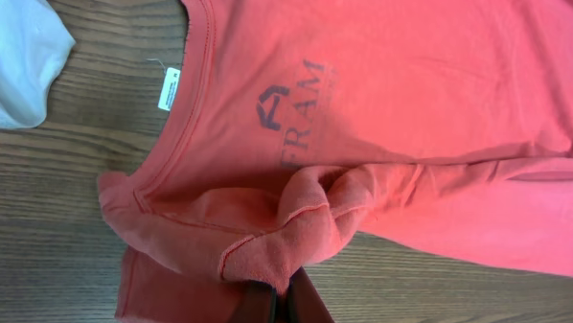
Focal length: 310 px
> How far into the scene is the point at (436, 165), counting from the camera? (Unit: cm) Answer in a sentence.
It's roughly 32.4 cm from the lens.
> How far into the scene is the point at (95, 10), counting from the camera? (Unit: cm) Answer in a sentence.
It's roughly 21.8 cm from the lens.
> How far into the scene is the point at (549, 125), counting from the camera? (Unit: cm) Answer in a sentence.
It's roughly 37.6 cm from the lens.
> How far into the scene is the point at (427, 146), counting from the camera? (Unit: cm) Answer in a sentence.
It's roughly 31.9 cm from the lens.
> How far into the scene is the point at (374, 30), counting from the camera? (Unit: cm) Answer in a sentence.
It's roughly 28.9 cm from the lens.
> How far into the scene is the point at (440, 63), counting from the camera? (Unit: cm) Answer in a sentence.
It's roughly 31.7 cm from the lens.
